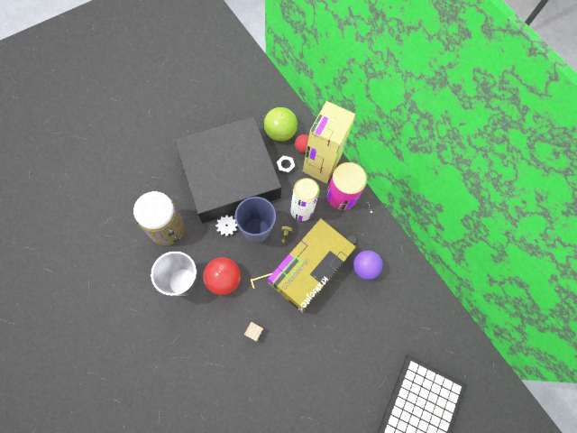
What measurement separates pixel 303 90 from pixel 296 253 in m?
1.007

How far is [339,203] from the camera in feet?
3.157

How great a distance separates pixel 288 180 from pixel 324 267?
0.796 ft

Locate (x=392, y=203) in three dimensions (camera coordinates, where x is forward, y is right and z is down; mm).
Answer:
(1572, 386, -48)

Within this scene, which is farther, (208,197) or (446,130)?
(446,130)

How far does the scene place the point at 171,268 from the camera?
906mm

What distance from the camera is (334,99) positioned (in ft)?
5.021

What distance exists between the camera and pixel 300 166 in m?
1.033

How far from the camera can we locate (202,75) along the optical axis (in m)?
1.104

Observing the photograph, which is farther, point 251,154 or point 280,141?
point 280,141

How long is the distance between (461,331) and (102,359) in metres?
0.760

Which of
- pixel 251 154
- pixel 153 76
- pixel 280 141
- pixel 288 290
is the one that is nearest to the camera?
pixel 288 290

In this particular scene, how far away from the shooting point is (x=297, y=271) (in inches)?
34.93

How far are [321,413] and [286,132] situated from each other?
2.021 feet

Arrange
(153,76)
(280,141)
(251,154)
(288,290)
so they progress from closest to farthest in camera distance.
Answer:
(288,290), (251,154), (280,141), (153,76)

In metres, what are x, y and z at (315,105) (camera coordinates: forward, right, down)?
(1.686, 0.109, -0.442)

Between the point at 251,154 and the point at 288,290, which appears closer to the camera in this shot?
the point at 288,290

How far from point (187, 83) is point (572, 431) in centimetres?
181.2

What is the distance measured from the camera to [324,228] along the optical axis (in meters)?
0.920

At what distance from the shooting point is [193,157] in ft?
3.126

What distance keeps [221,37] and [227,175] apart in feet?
1.459

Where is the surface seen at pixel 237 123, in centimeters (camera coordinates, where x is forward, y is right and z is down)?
(98.7, -11.8, -21.7)

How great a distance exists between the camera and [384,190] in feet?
5.164
